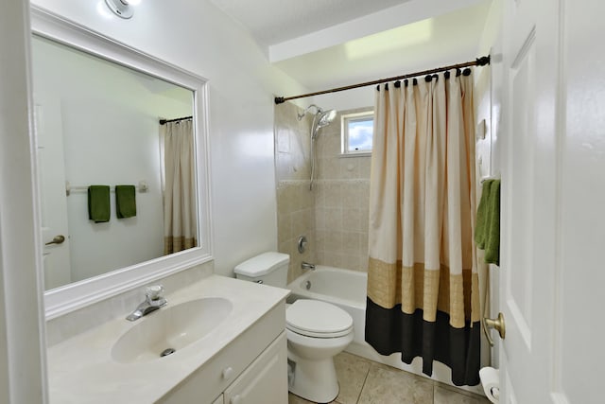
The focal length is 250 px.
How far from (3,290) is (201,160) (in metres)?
1.29

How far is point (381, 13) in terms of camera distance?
163cm

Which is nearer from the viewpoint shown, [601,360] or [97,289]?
[601,360]

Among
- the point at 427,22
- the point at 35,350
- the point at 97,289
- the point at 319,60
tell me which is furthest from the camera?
the point at 319,60

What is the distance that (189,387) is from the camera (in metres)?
0.75

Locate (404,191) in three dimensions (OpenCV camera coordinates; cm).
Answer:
(72, -7, 179)

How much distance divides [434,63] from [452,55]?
0.17 meters

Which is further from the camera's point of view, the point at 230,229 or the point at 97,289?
the point at 230,229

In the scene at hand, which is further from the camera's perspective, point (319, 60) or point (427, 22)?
point (319, 60)

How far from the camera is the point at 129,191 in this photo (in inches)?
46.6

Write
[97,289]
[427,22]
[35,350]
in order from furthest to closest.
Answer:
[427,22], [97,289], [35,350]

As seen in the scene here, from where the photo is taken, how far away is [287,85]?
229 centimetres

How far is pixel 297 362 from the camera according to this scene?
5.49 feet

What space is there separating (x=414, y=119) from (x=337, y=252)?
1.58m

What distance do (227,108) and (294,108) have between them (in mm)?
916

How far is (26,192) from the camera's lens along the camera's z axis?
0.26 metres

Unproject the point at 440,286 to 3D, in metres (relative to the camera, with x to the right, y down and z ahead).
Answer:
(0.95, 0.58, 1.75)

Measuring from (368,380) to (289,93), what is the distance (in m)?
2.38

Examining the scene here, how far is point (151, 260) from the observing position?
4.01ft

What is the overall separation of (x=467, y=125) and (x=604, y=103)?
1566 millimetres

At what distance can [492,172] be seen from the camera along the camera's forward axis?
1.32 m

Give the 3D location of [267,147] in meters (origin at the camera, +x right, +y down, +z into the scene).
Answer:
(-0.28, -0.44, 2.02)

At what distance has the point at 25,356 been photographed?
0.25 m
